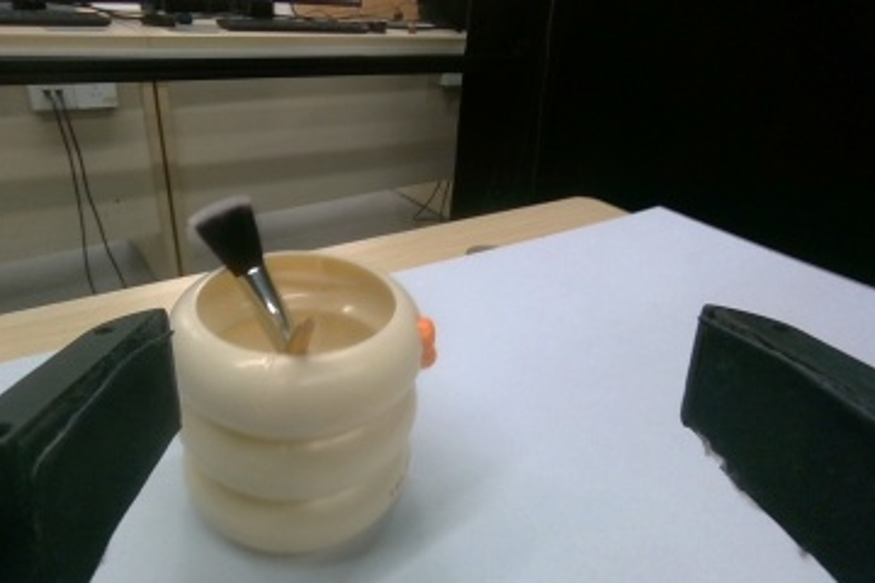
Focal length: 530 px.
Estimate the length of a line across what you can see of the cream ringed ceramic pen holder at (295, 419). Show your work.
Physical size ≈ 12.7 cm
Edges: (297, 253), (297, 552)
Size in the image = 552 − 253 = 299 px
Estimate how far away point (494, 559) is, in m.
0.23
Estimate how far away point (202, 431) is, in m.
0.19
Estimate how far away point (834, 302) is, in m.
0.45
